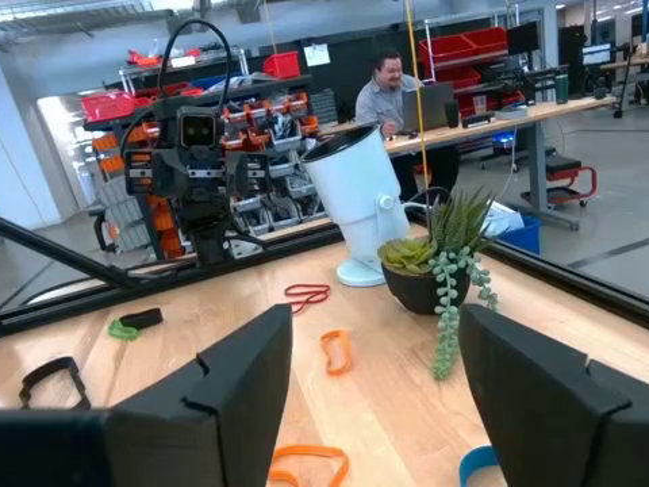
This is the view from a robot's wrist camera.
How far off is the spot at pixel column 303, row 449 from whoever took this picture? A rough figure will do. Its depth is about 0.33 metres.
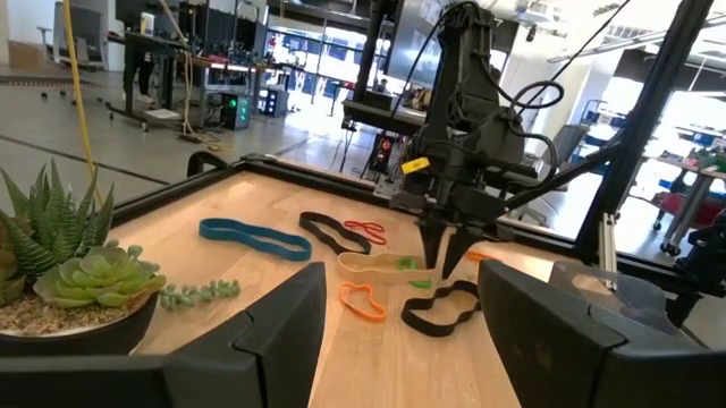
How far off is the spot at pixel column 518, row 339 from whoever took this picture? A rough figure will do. Its depth is about 0.08 metres.
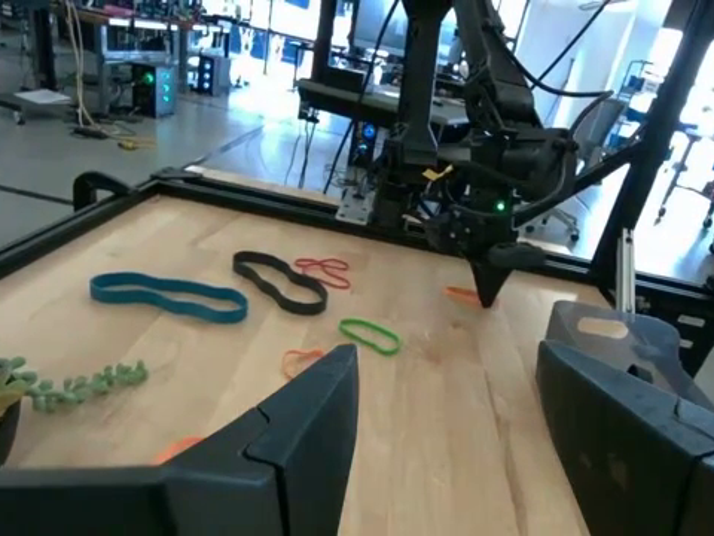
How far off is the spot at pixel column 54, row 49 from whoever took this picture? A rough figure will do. Its depth is about 4.46 metres.
